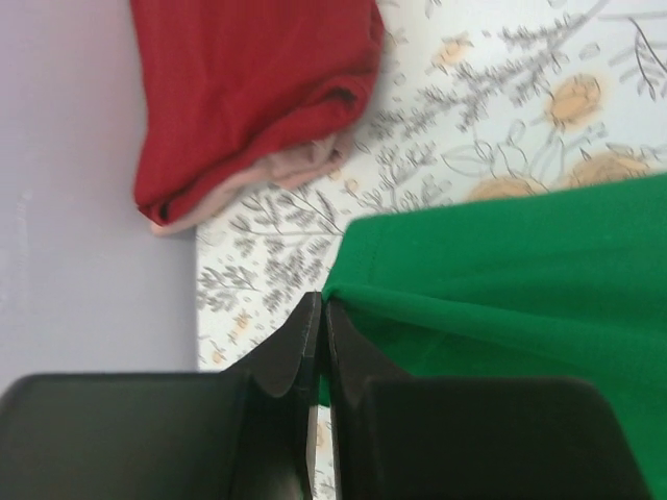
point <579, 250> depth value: 6 inches
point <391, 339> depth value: 6 inches
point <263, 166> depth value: 10 inches
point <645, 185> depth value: 6 inches
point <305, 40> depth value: 8 inches
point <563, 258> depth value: 6 inches
